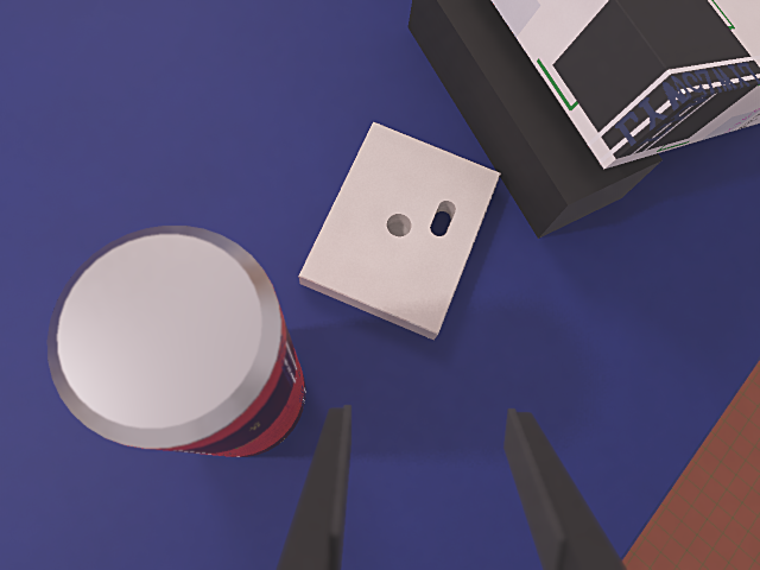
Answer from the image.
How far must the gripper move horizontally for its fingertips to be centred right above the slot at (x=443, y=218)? 11.0 cm
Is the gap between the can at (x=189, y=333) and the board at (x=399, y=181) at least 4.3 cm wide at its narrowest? nope
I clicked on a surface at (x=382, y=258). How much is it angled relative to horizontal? 0 degrees
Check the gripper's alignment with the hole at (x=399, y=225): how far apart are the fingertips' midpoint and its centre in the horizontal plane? 10.1 cm
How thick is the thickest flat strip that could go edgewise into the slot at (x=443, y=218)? 0.8 cm
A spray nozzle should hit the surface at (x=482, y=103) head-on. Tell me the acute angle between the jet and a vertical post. 90 degrees
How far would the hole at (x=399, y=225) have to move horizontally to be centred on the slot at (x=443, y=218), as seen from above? 2.1 cm
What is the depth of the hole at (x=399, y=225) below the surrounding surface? 1.1 cm
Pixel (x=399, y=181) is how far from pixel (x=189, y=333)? 17.0 cm
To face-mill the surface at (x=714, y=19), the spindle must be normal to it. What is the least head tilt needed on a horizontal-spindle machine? 68 degrees
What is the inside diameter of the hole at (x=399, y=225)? 1.2 cm
